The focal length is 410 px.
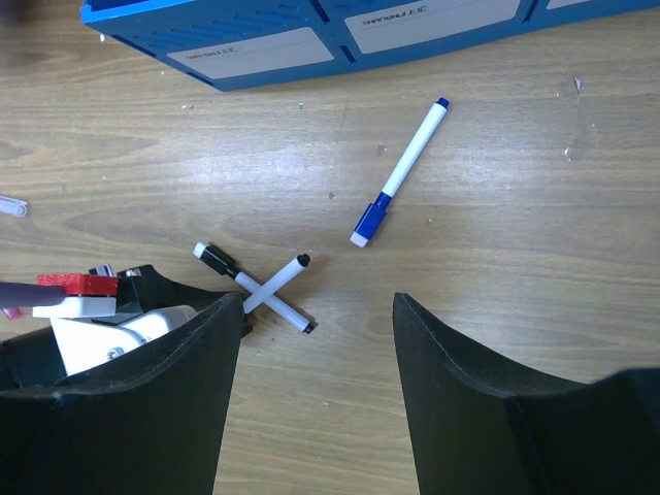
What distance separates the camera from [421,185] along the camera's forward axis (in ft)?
0.910

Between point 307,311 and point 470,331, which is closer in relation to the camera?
point 470,331

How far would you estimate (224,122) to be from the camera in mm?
310

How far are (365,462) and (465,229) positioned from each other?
19.5cm

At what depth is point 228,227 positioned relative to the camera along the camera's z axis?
32.0 centimetres

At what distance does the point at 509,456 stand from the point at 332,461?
29.9 cm

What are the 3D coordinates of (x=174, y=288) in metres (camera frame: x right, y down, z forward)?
(-0.095, 0.023, 0.243)

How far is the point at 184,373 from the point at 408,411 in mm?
67

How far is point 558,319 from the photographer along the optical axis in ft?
0.867

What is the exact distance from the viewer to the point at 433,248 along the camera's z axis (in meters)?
0.280

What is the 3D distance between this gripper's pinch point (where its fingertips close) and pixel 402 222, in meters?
0.151

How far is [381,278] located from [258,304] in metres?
0.095

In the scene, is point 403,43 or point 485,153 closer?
point 403,43

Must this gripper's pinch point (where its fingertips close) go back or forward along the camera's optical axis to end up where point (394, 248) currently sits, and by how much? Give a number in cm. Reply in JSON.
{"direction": "forward", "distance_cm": 13.8}

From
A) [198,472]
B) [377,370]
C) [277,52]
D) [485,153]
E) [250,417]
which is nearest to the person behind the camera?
[198,472]

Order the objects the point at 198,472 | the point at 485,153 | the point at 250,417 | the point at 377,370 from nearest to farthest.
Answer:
the point at 198,472, the point at 485,153, the point at 377,370, the point at 250,417

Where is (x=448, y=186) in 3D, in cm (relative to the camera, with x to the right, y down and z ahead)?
(7.8, -4.3, 27.3)

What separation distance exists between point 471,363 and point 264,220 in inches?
9.71

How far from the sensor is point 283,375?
32.3cm

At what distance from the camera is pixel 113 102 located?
33.4cm

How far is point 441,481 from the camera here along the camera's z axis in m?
0.086

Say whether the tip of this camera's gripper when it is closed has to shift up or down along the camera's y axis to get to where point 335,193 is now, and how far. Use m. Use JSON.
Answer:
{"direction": "up", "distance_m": 0.060}

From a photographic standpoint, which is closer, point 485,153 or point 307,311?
point 485,153

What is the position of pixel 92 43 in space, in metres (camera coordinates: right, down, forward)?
(-0.200, -0.171, 0.333)

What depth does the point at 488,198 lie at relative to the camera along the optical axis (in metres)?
0.267

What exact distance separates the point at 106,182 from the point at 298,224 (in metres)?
0.178

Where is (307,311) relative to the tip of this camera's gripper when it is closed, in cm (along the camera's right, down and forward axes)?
(-1.3, 2.8, 16.1)
